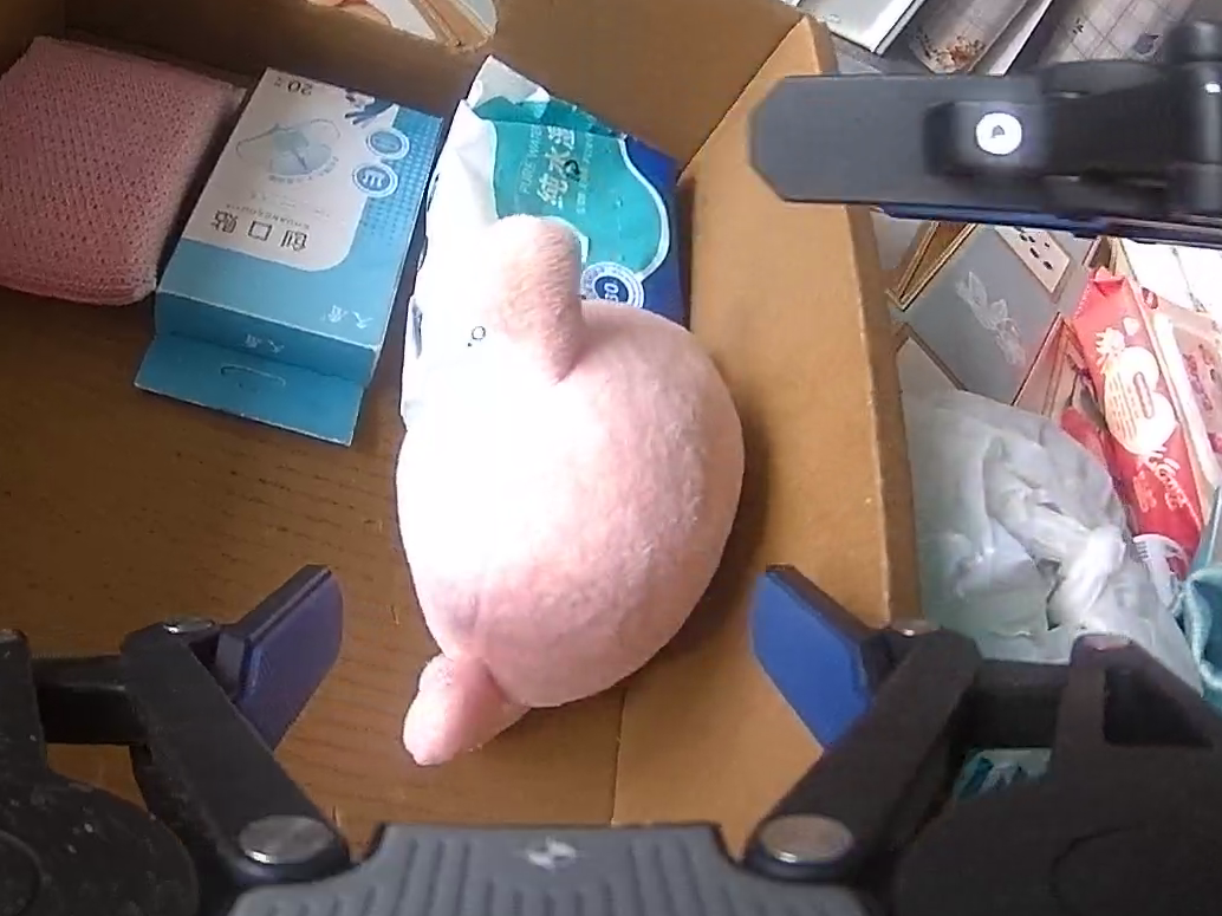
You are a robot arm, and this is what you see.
### If the pink toy were pushed straight away from the pink sponge, which way would it move from the camera's view, right or left?
right

### To touch the pink toy, would the camera have to travel farther than the wipes pack is from it?
no

### A gripper sweeps horizontally across the image from the left edge to the right edge. Which does it pass first, the pink sponge or the wipes pack?
the pink sponge

### Rebuilding this photo as paper cutout layers, should the pink toy be placed behind the wipes pack?
no

### If the robot turns its camera a little to the right, does the blue carton near (290, 244) move toward the middle of the view?
no

